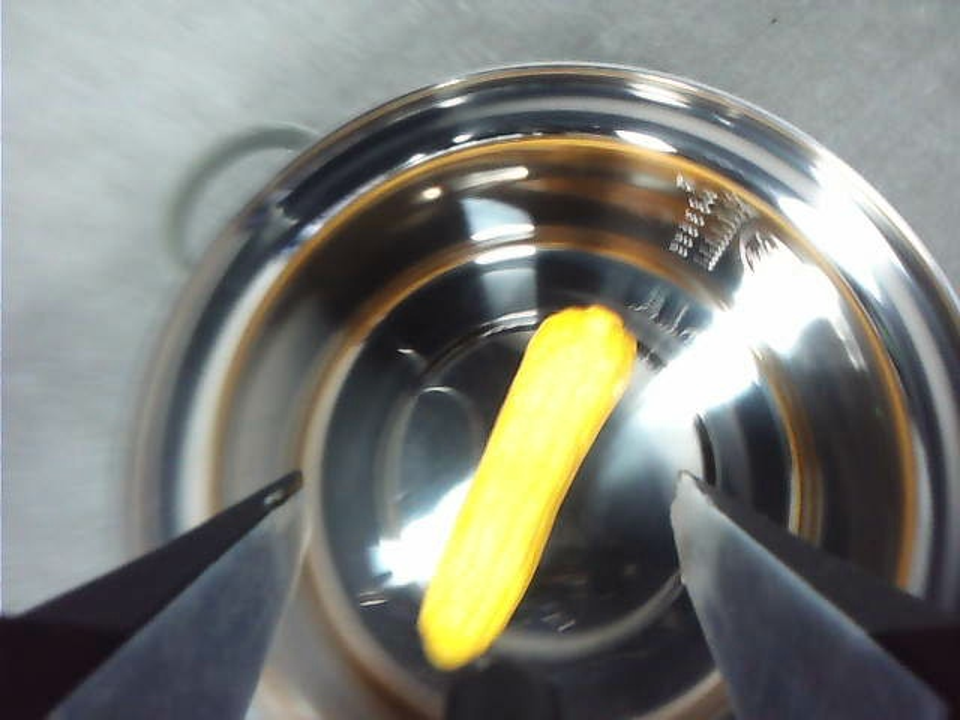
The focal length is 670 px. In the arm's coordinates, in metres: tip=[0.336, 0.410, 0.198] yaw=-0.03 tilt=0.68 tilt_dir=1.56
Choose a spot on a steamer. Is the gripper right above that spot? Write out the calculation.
Steamer: at (194, 377)
Where the gripper would land: (492, 522)
Error right in the image ≈ -0.086 m
Error up in the image ≈ 0.037 m
Image right, in the arm's axes = (cos(yaw), sin(yaw)) = (cos(-0.03), sin(-0.03)) = (1.000, -0.030)
Image up, in the arm's axes = (-sin(yaw), cos(yaw)) = (0.030, 1.000)
Move = error right * image right + error up * image up = -0.086 * (1.000, -0.030) + 0.037 * (0.030, 1.000) = (-0.085, 0.040) m
Target = tip + move = (0.336, 0.410) + (-0.085, 0.040) = (0.251, 0.450) m
Length of the move = sqrt((-0.085)^2 + 0.040^2) = 0.094 m
Lined up (within 0.02 m)? 0.094 >= 0.02, so no
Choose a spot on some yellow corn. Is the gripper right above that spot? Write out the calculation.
Yellow corn: at (533, 464)
Where the gripper would land: (492, 522)
Error right in the image ≈ 0.014 m
Error up in the image ≈ 0.019 m
Image right, in the arm's axes = (cos(yaw), sin(yaw)) = (cos(-0.03), sin(-0.03)) = (1.000, -0.030)
Image up, in the arm's axes = (-sin(yaw), cos(yaw)) = (0.030, 1.000)
Move = error right * image right + error up * image up = 0.014 * (1.000, -0.030) + 0.019 * (0.030, 1.000) = (0.015, 0.019) m
Target = tip + move = (0.336, 0.410) + (0.015, 0.019) = (0.351, 0.429) m
Length of the move = sqrt(0.015^2 + 0.019^2) = 0.024 m
Lined up (within 0.02 m)? 0.024 >= 0.02, so no
